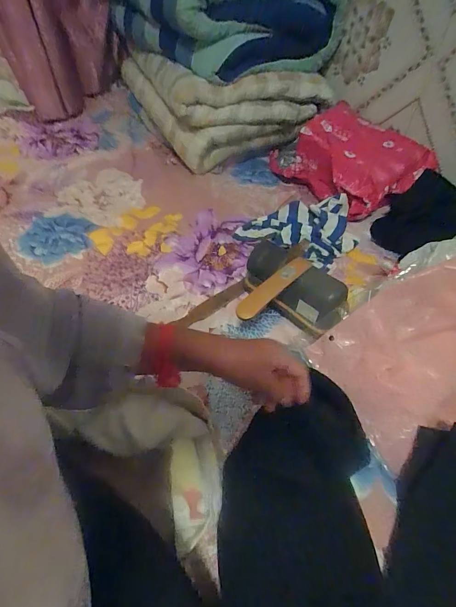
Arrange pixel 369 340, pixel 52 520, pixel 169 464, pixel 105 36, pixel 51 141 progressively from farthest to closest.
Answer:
pixel 105 36, pixel 51 141, pixel 369 340, pixel 169 464, pixel 52 520

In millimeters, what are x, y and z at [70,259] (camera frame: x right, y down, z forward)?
(-342, -96, 738)

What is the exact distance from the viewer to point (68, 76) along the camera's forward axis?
1214mm

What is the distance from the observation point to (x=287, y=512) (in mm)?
434

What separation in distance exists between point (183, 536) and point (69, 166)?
3.387 ft

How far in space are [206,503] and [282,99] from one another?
2.853 ft

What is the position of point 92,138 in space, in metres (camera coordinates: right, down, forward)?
(-0.434, -0.530, 1.090)

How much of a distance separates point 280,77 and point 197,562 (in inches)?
36.18

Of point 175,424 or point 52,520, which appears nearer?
point 52,520

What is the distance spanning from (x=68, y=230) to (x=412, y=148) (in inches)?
32.82

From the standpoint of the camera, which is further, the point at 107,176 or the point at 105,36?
the point at 105,36

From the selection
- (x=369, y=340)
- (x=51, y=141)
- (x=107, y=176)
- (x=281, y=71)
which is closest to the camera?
(x=369, y=340)

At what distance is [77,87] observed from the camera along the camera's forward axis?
1248mm

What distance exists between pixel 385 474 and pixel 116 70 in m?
1.518

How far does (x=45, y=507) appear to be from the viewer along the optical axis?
0.520ft

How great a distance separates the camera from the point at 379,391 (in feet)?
1.507

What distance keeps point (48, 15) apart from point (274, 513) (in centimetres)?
151.8

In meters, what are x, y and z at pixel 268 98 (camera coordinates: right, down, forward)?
(0.098, -0.499, 0.828)

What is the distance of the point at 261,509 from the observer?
1.433 ft

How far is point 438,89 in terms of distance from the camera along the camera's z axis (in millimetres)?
758

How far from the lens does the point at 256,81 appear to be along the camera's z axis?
0.790 metres

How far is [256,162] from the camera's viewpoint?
101.6 cm
